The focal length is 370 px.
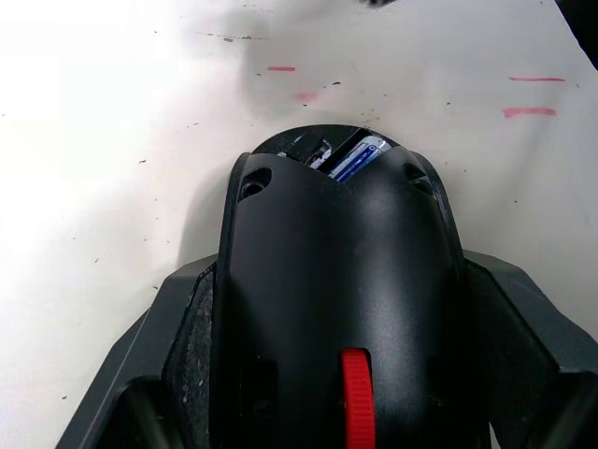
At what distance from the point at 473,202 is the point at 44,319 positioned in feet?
0.440

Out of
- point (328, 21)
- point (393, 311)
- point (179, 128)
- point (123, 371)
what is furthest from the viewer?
point (328, 21)

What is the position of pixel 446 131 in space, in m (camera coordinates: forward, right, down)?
(0.138, 0.056, -0.035)

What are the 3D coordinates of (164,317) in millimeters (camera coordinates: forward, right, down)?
(63, -23, 16)

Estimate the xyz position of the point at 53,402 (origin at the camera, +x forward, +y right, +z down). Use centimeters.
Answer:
(8.9, -6.0, 4.4)

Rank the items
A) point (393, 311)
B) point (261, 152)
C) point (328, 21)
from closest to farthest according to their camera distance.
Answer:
point (393, 311), point (261, 152), point (328, 21)

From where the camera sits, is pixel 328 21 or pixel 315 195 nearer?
pixel 315 195

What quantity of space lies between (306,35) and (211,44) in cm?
4.3

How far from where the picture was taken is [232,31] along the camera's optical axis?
167 millimetres

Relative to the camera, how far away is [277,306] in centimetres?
7.5

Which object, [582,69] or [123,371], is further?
[582,69]

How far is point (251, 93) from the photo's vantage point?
14.7 cm

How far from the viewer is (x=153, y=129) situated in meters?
0.136

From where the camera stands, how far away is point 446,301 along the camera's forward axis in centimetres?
7.9

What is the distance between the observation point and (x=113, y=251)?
0.111 meters

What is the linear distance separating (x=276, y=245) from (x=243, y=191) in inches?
0.80

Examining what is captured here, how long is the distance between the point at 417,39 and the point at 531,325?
149 mm

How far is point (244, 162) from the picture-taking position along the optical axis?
103mm

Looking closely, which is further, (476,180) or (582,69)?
(582,69)

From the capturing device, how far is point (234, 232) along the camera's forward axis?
0.088 metres

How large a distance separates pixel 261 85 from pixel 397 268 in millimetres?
102

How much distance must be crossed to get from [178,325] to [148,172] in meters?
0.080

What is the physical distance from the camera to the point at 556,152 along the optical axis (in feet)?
0.440
